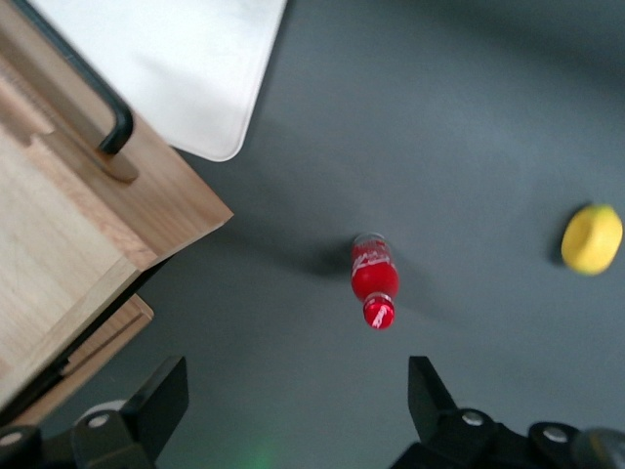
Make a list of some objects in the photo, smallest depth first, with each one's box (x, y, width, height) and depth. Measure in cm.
1. wooden drawer cabinet: [0, 1, 231, 407]; 24.9 cm
2. red soda bottle: [352, 233, 47, 96]; 38.3 cm
3. yellow lemon: [562, 204, 61, 72]; 44.0 cm
4. white tray: [32, 0, 254, 161]; 47.2 cm

